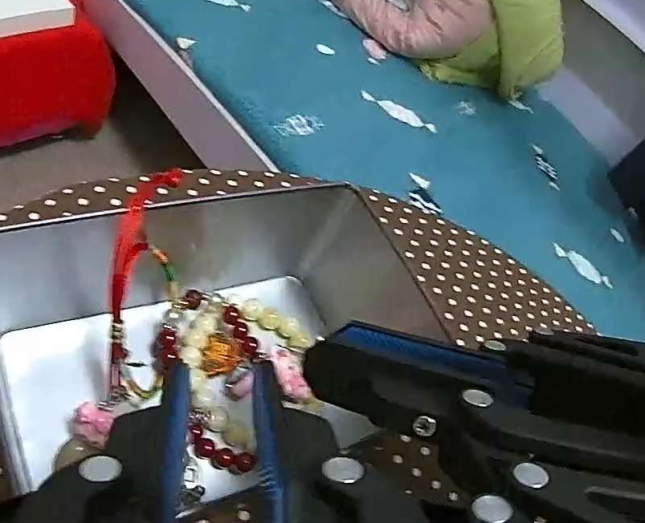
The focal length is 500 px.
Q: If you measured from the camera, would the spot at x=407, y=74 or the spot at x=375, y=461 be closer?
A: spot at x=375, y=461
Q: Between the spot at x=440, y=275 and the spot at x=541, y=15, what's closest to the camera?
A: spot at x=440, y=275
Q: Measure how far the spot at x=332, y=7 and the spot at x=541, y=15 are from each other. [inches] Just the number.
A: 22.7
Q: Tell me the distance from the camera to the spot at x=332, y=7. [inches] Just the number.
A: 48.7
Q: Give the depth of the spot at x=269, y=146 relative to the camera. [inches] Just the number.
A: 30.6
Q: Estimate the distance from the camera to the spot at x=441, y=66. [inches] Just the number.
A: 46.4
